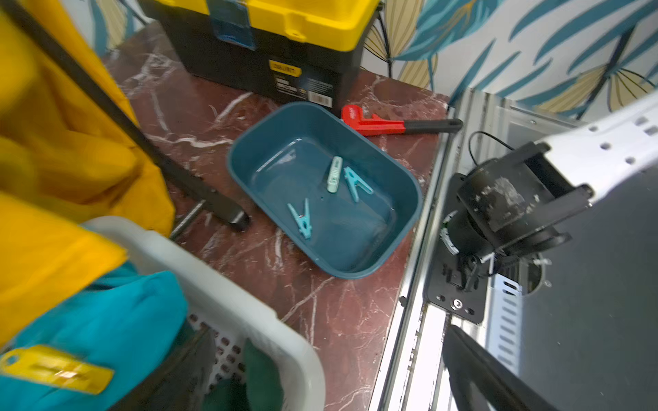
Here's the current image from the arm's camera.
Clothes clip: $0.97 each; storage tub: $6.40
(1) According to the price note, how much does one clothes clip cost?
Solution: One clothes clip costs $0.97.
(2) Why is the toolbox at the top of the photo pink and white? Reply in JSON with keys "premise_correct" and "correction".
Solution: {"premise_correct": false, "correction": "The toolbox is yellow and black, not pink and white."}
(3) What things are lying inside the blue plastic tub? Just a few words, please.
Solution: Two light blue clips and a small pale clip-like item
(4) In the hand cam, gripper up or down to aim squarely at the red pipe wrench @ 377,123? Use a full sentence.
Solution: Judging by the wrist camera, the tool tip reaches alignment with the red pipe wrench @ 377,123 by moving up.
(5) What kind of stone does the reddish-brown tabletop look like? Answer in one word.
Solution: Marble
